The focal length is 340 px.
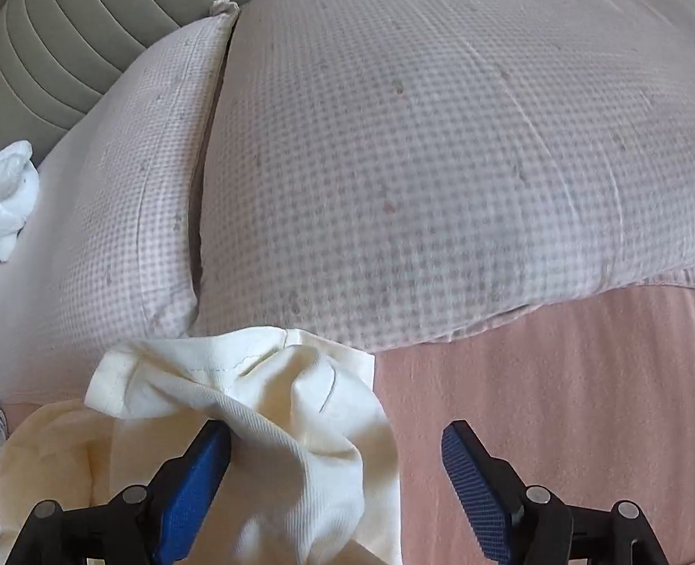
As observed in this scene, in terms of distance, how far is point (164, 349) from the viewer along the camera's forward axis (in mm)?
112

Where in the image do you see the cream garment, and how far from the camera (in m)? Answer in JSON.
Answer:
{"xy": [284, 391], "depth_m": 0.123}

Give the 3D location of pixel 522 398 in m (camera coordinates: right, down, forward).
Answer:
(0.077, 0.048, 0.129)

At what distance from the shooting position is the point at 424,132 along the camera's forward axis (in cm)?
14.1

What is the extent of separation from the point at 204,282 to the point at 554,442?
0.192 m

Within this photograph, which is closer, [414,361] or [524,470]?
[524,470]

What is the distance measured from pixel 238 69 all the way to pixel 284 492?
0.272 metres

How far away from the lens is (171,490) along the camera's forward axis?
0.065 m

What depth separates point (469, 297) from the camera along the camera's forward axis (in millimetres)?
128

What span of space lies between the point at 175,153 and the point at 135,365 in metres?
0.175

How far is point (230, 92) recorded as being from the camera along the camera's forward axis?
0.212 meters

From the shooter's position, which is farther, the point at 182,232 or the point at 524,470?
the point at 182,232

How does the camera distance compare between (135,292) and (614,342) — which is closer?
(614,342)

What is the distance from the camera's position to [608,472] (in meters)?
0.100

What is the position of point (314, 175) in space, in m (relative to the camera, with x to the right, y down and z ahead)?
(-0.015, -0.049, 0.151)

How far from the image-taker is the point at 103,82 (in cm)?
33.4

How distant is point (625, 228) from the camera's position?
4.46 inches

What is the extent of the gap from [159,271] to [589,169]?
0.231 m
